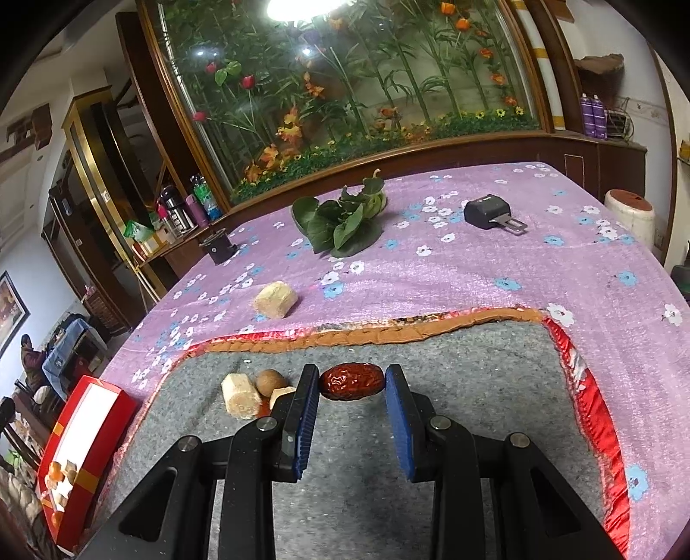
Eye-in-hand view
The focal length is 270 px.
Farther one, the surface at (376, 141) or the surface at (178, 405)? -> the surface at (376, 141)
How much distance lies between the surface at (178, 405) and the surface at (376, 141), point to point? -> 1310 mm
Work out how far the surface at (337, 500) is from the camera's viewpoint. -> It's roughly 120 mm from the lens.
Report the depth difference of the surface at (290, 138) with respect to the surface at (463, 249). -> About 859 mm further away.
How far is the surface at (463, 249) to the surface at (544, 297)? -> ~113 mm
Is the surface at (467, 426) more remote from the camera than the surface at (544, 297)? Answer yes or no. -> no
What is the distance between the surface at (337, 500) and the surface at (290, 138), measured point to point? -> It comes to 1420 mm.
